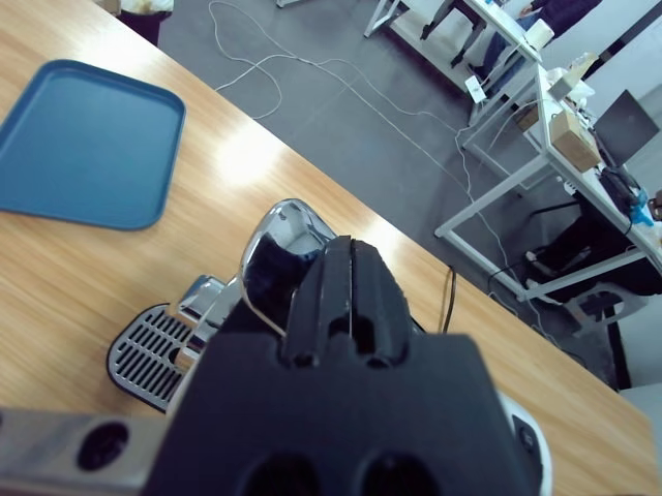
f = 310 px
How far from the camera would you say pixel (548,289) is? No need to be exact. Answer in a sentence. Pixel (548,289) appears at a camera distance of 184 centimeters.
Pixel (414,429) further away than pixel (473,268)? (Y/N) N
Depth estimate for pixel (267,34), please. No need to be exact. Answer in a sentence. The depth of pixel (267,34) is 201 centimeters.
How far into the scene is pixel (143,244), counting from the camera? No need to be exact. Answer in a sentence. From where the picture was taken, pixel (143,244) is about 33 centimeters away.
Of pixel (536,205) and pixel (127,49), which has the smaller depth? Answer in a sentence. Of pixel (536,205) and pixel (127,49), the camera is closer to pixel (127,49).
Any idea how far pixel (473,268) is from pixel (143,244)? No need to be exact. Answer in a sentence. As the crow flies, pixel (473,268) to pixel (143,244) is 189 centimeters.
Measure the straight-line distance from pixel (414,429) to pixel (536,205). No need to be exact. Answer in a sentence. The real-world distance between pixel (414,429) and pixel (536,205) is approximately 332 centimeters.
